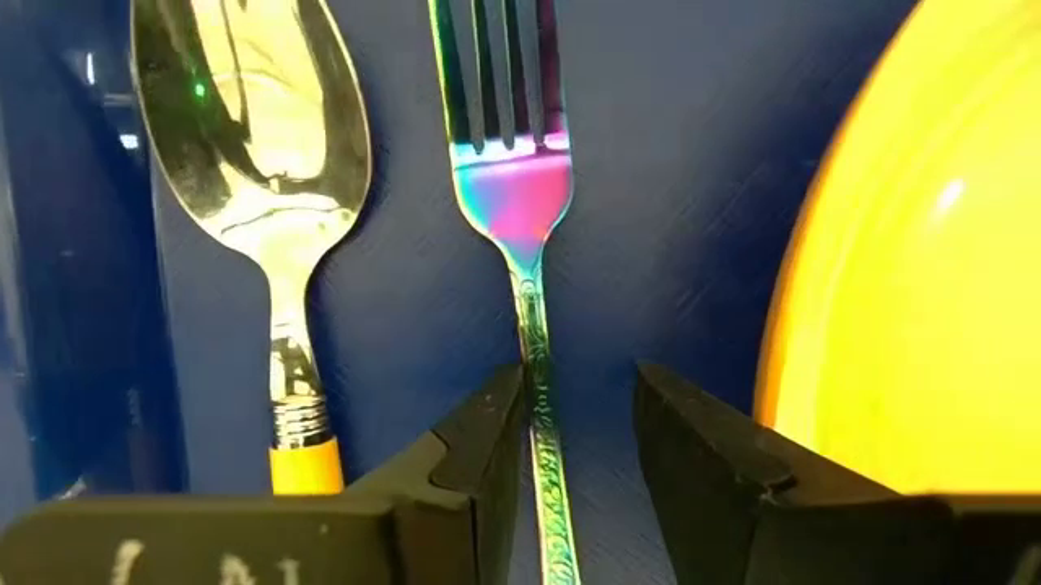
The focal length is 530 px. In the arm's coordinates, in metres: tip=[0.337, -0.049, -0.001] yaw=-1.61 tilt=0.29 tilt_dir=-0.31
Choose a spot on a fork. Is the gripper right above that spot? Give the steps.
Fork: pixel (518, 195)
Going straight down, the gripper lands at: (568, 381)
Offset right in the picture ≈ -0.011 m
Offset up in the picture ≈ 0.041 m
Picture right, in the arm's axes = (cos(yaw), sin(yaw)) = (cos(-1.61), sin(-1.61)) = (-0.039, -0.999)
Picture up, in the arm's axes = (-sin(yaw), cos(yaw)) = (0.999, -0.039)
Move = offset right · picture right + offset up · picture up = -0.011 · (-0.039, -0.999) + 0.041 · (0.999, -0.039) = (0.041, 0.009) m
New position = tip + move = (0.337, -0.049) + (0.041, 0.009) = (0.378, -0.040) m
Distance to move = √(0.041² + 0.009²) = 0.042 m
Lined up (within 0.02 m)? 0.042 ≥ 0.02, so no
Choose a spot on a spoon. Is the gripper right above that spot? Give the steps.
Spoon: pixel (262, 181)
Going straight down, the gripper lands at: (568, 381)
Offset right in the picture ≈ -0.065 m
Offset up in the picture ≈ 0.044 m
Picture right, in the arm's axes = (cos(yaw), sin(yaw)) = (cos(-1.61), sin(-1.61)) = (-0.039, -0.999)
Picture up, in the arm's axes = (-sin(yaw), cos(yaw)) = (0.999, -0.039)
Move = offset right · picture right + offset up · picture up = -0.065 · (-0.039, -0.999) + 0.044 · (0.999, -0.039) = (0.046, 0.063) m
New position = tip + move = (0.337, -0.049) + (0.046, 0.063) = (0.383, 0.014) m
Distance to move = √(0.046² + 0.063²) = 0.078 m
Lined up (within 0.02 m)? 0.078 ≥ 0.02, so no
